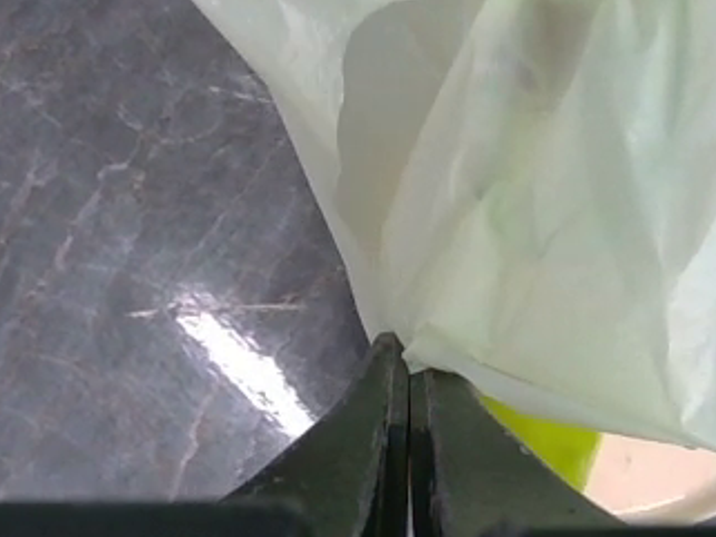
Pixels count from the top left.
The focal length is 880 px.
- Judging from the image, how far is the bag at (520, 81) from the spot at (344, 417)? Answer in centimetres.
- Around 6.0 centimetres, point to point.
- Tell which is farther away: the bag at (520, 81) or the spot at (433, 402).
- The bag at (520, 81).
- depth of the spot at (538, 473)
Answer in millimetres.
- 88 millimetres.
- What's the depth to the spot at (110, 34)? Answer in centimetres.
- Close to 32.9 centimetres.
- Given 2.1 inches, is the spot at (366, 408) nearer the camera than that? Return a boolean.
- False
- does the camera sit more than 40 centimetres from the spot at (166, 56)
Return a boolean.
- False
